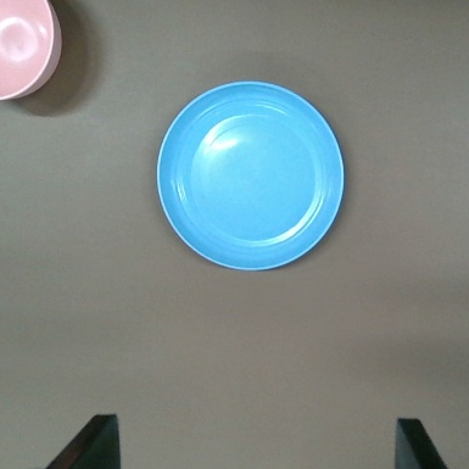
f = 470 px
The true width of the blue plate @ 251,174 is 203 mm.
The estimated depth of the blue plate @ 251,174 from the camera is 520 mm.
